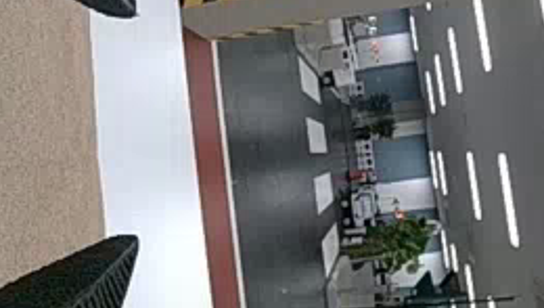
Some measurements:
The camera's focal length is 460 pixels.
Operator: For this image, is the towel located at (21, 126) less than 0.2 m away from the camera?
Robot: no
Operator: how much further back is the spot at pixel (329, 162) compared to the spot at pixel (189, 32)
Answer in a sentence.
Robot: It's 5.69 m deeper.
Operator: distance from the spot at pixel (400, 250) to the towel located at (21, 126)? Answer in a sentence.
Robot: I'd say 8.98 m.
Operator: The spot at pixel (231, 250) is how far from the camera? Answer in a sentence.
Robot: Its depth is about 3.28 m.
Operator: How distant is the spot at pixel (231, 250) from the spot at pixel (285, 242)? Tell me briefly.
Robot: Straight line: 1.56 m.
